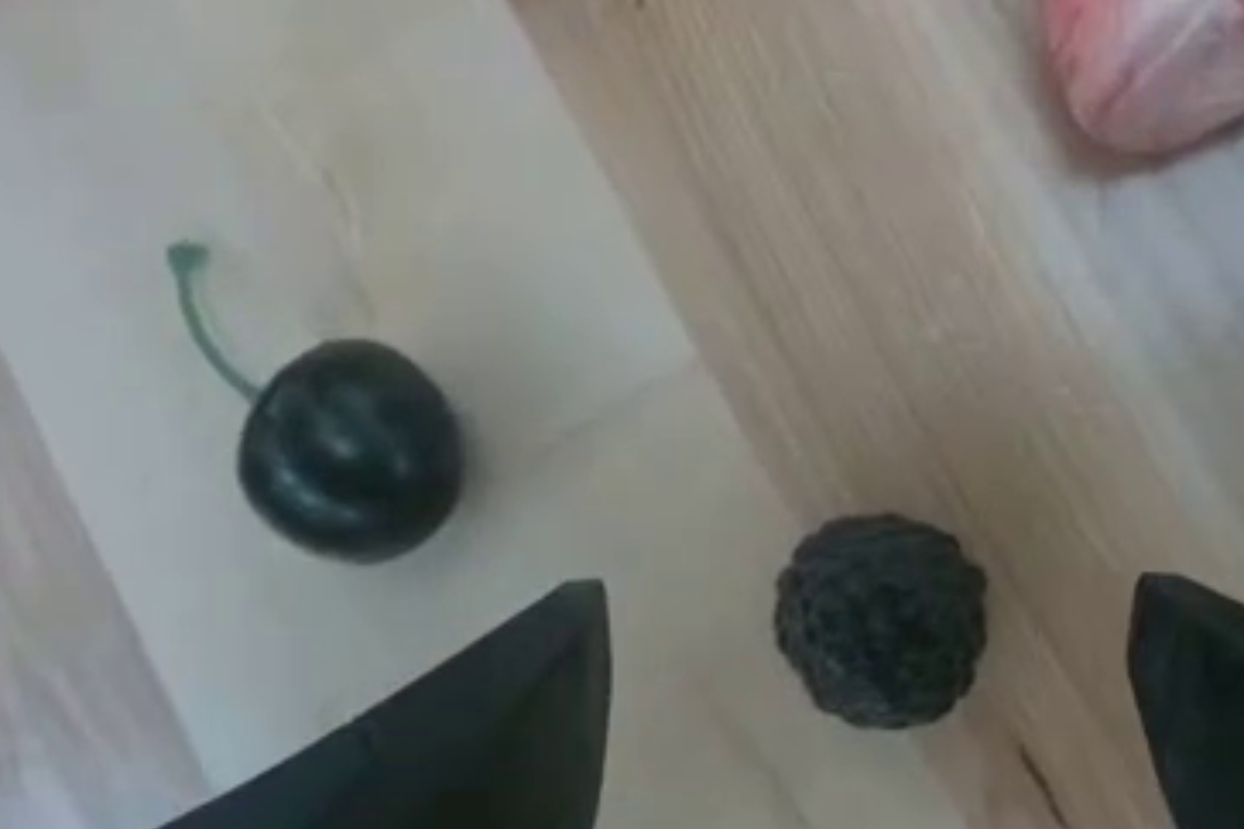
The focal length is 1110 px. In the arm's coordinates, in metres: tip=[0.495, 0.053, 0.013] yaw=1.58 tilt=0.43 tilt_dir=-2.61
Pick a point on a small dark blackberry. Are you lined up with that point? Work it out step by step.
Small dark blackberry: pixel (882, 621)
Where the gripper would land: (882, 603)
Gap right in the picture ≈ 0.000 m
Gap up in the picture ≈ -0.002 m
Picture right, in the arm's axes = (cos(yaw), sin(yaw)) = (cos(1.58), sin(1.58)) = (-0.009, 1.000)
Picture up, in the arm's axes = (-sin(yaw), cos(yaw)) = (-1.000, -0.009)
Move = gap right * picture right + gap up * picture up = 0.000 * (-0.009, 1.000) + (-0.002) * (-1.000, -0.009) = (0.002, 0.000) m
New position = tip + move = (0.495, 0.053) + (0.002, 0.000) = (0.497, 0.053) m
Length of the move = sqrt(0.002^2 + 0.000^2) = 0.002 m
Lined up (within 0.02 m)? 0.002 < 0.02, so yes
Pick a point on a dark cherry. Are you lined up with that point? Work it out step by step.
Dark cherry: pixel (354, 447)
Where the gripper would land: (882, 603)
Gap right in the picture ≈ -0.059 m
Gap up in the picture ≈ 0.017 m
Picture right, in the arm's axes = (cos(yaw), sin(yaw)) = (cos(1.58), sin(1.58)) = (-0.009, 1.000)
Picture up, in the arm's axes = (-sin(yaw), cos(yaw)) = (-1.000, -0.009)
Move = gap right * picture right + gap up * picture up = -0.059 * (-0.009, 1.000) + 0.017 * (-1.000, -0.009) = (-0.016, -0.059) m
New position = tip + move = (0.495, 0.053) + (-0.016, -0.059) = (0.479, -0.006) m
Length of the move = sqrt((-0.016)^2 + (-0.059)^2) = 0.061 m
Lined up (within 0.02 m)? 0.061 >= 0.02, so no
